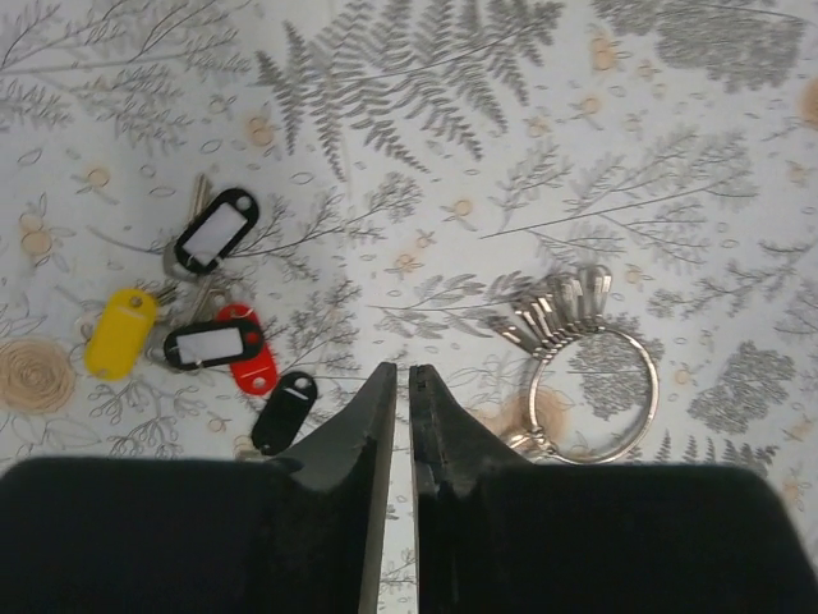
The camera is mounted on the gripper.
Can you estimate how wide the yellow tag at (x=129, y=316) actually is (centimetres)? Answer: 2.3cm
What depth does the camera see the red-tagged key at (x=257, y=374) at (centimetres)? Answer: 25.4cm
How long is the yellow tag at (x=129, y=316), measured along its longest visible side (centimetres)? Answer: 4.8cm
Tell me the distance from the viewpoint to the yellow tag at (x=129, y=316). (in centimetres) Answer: 23.8cm
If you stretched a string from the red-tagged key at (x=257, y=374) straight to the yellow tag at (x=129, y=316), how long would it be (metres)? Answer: 0.066m
